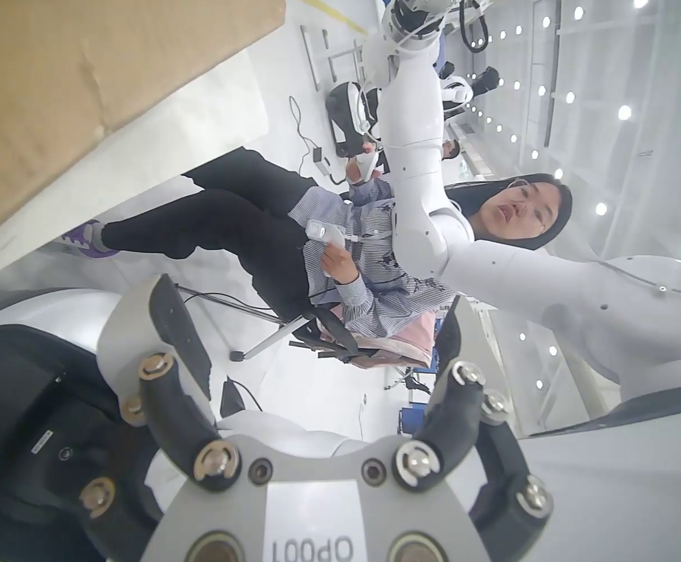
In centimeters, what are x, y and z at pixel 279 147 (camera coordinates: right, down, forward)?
(-41.9, -91.3, 182.3)

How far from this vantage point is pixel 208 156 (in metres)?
0.343

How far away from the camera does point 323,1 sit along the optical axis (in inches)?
110.51

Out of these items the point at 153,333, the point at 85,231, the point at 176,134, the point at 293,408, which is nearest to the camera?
the point at 153,333

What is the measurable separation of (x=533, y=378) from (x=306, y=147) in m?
5.167

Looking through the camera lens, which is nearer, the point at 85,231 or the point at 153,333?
the point at 153,333

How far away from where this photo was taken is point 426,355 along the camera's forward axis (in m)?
1.009

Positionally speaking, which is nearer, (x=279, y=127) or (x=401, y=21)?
(x=401, y=21)

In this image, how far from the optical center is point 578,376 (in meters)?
4.043

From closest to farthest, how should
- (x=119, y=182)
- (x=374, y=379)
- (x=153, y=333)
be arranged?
(x=153, y=333) < (x=119, y=182) < (x=374, y=379)

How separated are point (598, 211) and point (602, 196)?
12.60 inches

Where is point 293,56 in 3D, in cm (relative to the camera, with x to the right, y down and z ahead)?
(-37.1, -178.5, 207.5)

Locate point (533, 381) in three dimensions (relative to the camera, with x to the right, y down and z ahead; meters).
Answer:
(3.314, 1.721, 4.673)

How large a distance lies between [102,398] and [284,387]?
1.255m

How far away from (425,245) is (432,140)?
0.165 m

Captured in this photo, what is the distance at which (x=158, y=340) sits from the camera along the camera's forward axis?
0.079 metres

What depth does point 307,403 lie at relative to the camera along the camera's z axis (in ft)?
6.347

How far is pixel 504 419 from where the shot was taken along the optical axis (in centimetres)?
7.7

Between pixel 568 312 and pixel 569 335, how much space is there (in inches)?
1.28

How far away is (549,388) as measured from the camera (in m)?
4.515

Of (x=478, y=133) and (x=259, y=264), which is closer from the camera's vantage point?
(x=259, y=264)

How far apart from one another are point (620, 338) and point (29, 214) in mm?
549

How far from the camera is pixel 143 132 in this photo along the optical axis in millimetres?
256
